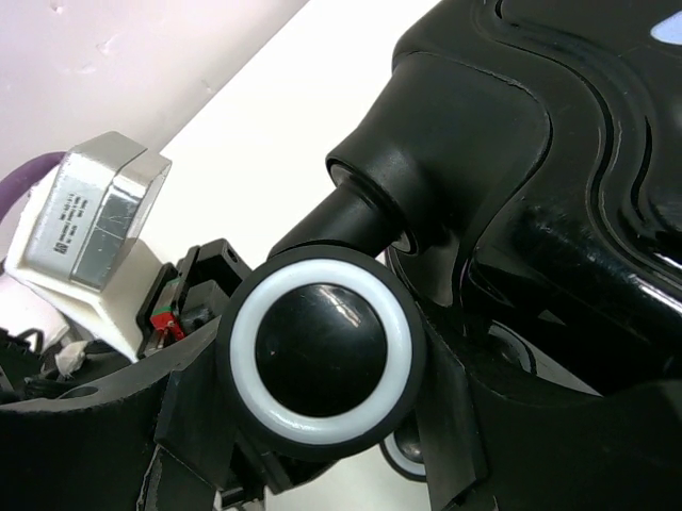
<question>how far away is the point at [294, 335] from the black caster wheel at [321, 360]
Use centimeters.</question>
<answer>0.9</answer>
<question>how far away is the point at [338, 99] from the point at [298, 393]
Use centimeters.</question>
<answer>45.5</answer>
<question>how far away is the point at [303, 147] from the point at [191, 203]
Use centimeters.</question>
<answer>14.8</answer>
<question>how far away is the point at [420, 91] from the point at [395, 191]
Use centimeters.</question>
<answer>3.2</answer>
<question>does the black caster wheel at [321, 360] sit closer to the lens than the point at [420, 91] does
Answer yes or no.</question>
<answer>yes</answer>
